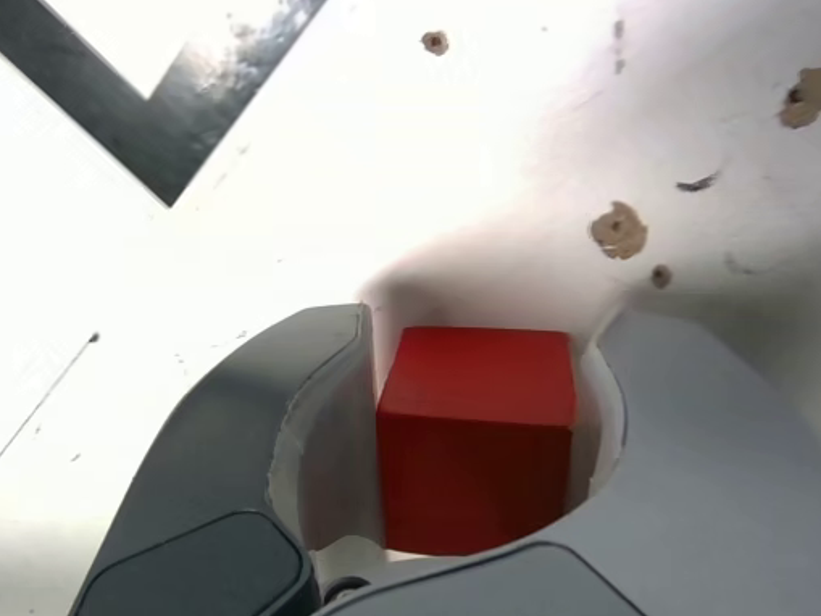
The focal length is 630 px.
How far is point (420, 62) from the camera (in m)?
0.129
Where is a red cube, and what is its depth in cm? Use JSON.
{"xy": [478, 403], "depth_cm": 12.4}
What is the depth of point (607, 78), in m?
0.123
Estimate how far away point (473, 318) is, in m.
0.157
